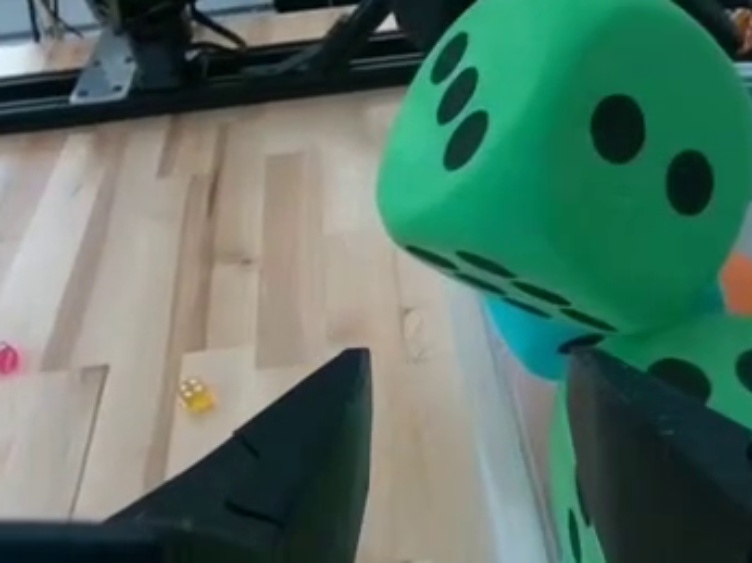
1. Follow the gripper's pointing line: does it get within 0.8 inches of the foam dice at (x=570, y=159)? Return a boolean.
false
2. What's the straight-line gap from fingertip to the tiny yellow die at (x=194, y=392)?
0.320 metres
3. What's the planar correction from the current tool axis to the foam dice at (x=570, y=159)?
0.026 metres to the right and 0.020 metres up
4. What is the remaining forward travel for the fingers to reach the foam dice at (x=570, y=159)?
0.059 metres
